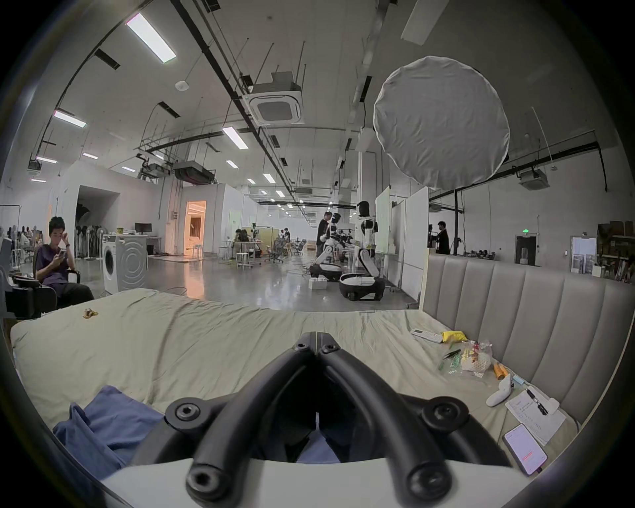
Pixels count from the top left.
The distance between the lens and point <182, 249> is 6.20m.
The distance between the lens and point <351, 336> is 0.72m.
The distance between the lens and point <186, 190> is 6.30m.
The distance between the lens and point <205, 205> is 6.45m.
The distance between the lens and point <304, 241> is 7.36m.
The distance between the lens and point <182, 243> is 6.22m.
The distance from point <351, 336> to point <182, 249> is 7.80m.
